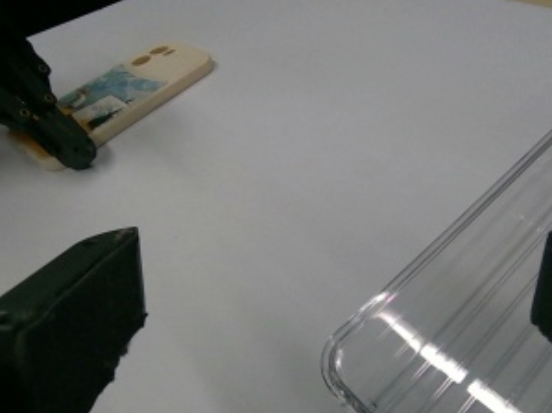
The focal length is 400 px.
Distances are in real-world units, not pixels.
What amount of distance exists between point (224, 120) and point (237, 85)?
47mm

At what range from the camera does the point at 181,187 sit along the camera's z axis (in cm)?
26.9

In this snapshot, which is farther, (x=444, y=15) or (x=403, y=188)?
(x=444, y=15)

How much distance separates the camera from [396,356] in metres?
0.17

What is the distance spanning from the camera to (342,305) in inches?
7.48

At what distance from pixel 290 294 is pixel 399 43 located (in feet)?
0.81

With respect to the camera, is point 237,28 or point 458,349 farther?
point 237,28

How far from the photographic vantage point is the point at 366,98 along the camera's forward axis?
0.29 meters

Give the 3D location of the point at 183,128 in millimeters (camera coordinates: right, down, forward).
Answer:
(-71, -60, 313)

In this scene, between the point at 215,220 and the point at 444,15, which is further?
the point at 444,15

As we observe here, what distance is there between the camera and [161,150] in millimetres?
300

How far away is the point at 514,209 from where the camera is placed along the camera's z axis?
0.20 metres

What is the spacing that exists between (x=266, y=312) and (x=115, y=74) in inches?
11.20

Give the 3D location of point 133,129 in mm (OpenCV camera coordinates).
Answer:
(-113, -61, 326)

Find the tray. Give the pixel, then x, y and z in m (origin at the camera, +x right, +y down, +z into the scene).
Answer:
(504, 277), at (0.107, 0.033, 0.181)

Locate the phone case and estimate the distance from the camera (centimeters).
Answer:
(122, 87), 35.5 centimeters

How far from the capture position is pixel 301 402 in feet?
0.54

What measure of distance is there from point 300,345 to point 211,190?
12.0cm

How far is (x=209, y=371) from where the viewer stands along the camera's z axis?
18.2 centimetres
